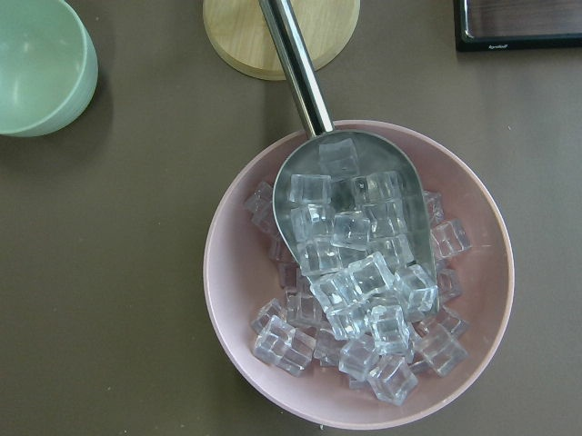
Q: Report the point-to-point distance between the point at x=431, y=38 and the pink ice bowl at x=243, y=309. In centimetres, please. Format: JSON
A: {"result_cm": 29.6}
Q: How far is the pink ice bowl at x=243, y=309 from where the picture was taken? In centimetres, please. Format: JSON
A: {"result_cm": 31.4}
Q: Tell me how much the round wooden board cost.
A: Can't tell from the photo
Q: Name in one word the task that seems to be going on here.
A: Scooping
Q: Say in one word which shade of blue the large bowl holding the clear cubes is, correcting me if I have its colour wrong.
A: Pink
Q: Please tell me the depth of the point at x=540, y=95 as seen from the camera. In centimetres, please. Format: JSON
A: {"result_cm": 37.0}
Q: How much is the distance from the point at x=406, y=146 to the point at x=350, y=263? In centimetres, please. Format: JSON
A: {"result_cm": 9.0}
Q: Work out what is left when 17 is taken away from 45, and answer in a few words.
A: 28 is left
